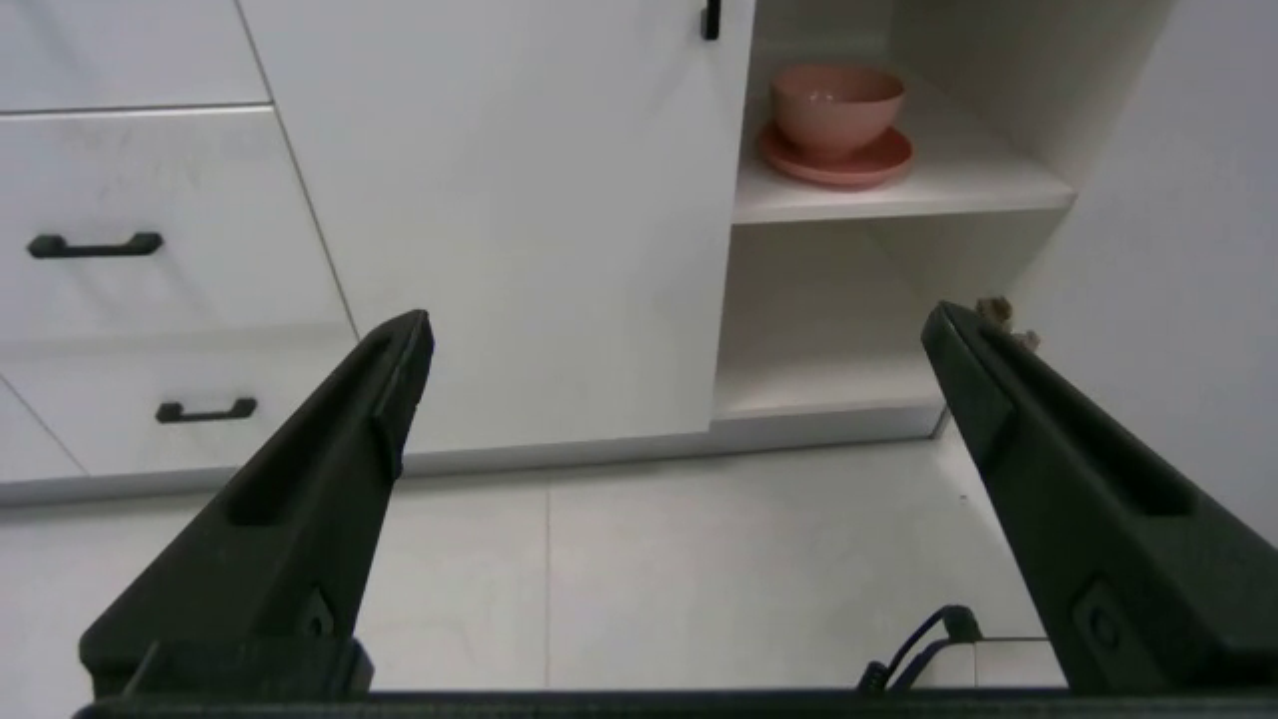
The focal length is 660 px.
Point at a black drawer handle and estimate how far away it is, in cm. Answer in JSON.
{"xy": [46, 248], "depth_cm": 57.2}
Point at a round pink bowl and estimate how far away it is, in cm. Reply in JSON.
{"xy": [835, 122], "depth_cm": 68.0}
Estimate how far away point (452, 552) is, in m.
0.818
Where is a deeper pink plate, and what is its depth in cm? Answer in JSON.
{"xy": [859, 170], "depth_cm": 68.6}
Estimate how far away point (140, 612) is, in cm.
6.9
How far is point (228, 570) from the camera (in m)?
0.073
